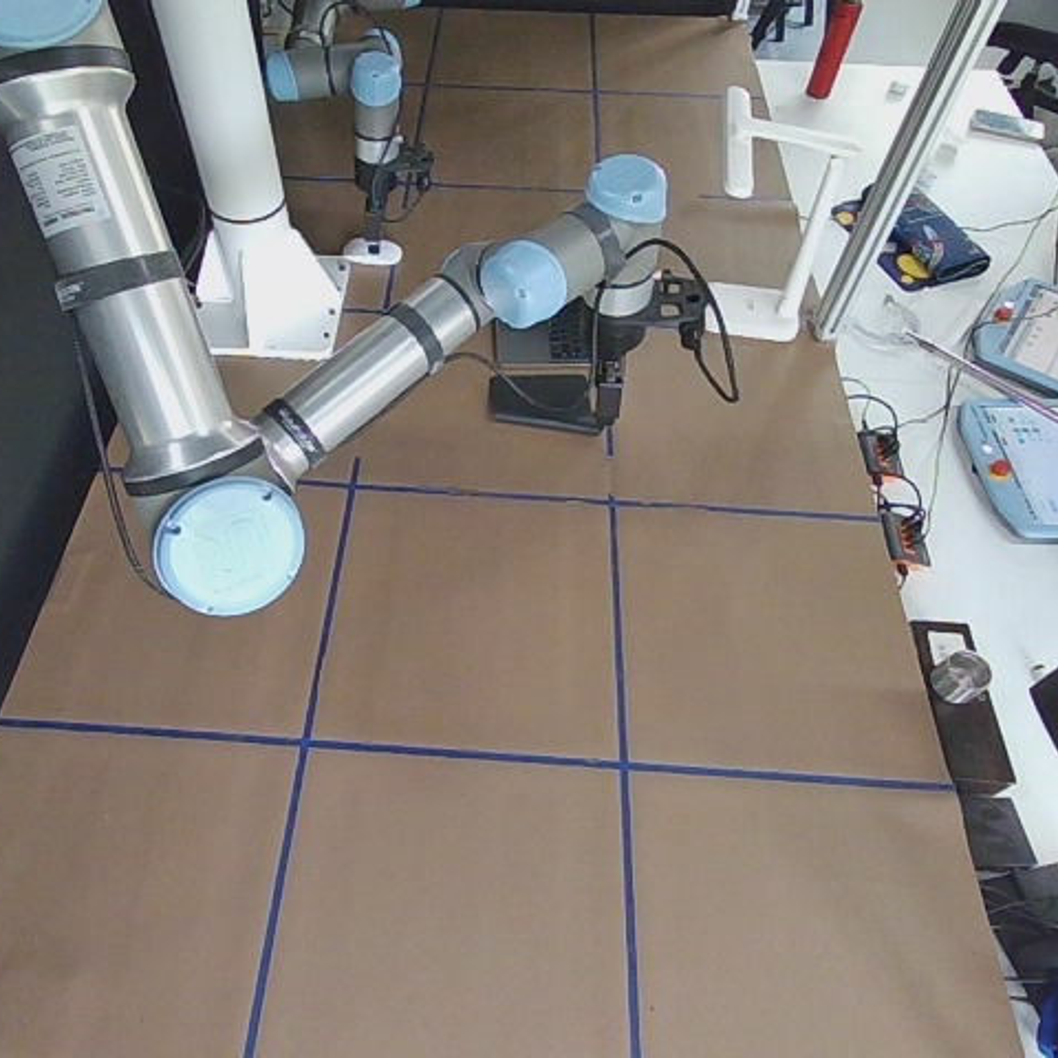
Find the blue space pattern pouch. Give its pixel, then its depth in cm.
(924, 247), 171.5 cm
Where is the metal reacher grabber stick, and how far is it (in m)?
(895, 322), 1.618 m
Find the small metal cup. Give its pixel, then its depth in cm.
(962, 675), 108.2 cm
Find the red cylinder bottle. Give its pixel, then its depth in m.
(838, 36), 2.009 m
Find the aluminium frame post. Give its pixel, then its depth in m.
(962, 36), 1.021 m
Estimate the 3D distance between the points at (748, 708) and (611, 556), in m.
0.275
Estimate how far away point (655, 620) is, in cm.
112.3
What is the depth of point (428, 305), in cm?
84.3
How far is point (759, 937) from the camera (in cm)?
89.7
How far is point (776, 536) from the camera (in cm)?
120.7
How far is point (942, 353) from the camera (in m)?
1.561
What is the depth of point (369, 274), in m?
1.540
